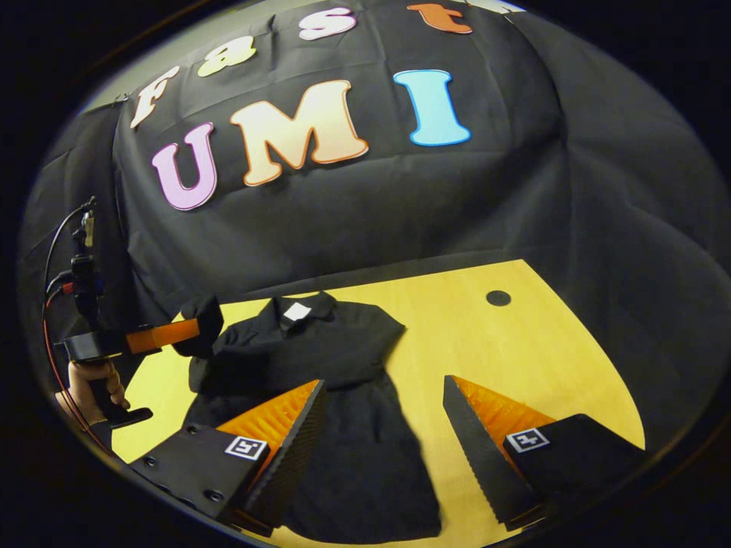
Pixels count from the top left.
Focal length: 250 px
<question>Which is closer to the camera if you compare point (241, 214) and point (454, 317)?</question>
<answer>Point (454, 317).</answer>
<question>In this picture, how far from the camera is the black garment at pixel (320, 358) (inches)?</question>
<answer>Approximately 15.1 inches.</answer>
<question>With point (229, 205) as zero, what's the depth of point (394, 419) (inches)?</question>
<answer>Approximately -15.6 inches.</answer>
